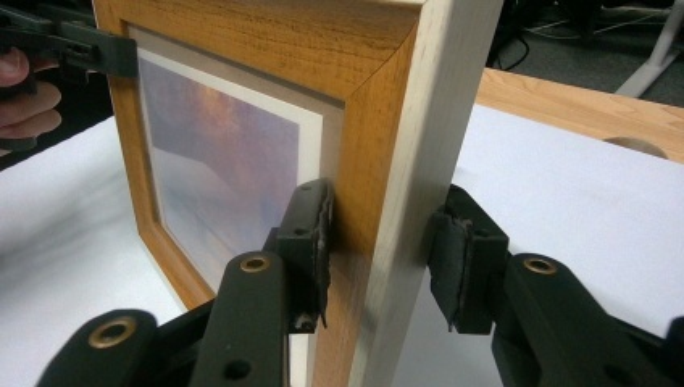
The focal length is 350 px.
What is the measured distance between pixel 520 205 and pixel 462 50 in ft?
0.71

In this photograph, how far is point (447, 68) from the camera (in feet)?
0.21

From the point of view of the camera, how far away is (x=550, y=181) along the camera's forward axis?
26.2cm

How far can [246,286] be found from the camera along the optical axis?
0.206 feet

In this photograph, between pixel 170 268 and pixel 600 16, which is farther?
pixel 600 16

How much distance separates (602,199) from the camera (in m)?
0.24

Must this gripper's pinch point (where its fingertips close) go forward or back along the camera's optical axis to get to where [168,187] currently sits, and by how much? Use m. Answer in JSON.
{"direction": "forward", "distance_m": 0.122}

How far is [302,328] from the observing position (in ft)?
0.25

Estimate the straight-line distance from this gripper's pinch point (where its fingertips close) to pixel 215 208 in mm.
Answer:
107

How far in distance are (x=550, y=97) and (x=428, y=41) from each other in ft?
1.21

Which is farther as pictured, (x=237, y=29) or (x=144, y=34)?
(x=144, y=34)

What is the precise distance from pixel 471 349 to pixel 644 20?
1841 mm

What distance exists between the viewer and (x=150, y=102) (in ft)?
0.73

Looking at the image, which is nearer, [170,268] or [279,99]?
[279,99]

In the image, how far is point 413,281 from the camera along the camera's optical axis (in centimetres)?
9.2

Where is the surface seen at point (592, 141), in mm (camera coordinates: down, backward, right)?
(-42, -282, 204)

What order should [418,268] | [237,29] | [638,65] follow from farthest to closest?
[638,65] > [237,29] > [418,268]

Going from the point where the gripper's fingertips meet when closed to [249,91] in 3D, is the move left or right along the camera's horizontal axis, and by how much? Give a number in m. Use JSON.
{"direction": "left", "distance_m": 0.042}

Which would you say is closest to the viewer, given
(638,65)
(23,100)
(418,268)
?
(418,268)

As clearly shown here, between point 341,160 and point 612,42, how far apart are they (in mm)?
1870

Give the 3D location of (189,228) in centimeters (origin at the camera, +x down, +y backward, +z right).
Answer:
(2.2, -22.2, -9.6)

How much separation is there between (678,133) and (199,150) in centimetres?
37.6

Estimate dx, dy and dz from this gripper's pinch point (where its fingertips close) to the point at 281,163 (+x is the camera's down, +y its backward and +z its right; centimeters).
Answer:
(-1.6, -0.5, -2.9)

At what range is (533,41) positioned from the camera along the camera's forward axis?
5.212ft

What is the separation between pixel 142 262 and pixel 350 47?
11.22 inches

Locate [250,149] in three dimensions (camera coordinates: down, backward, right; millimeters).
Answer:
(-17, -138, -36)

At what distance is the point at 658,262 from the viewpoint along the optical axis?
204mm
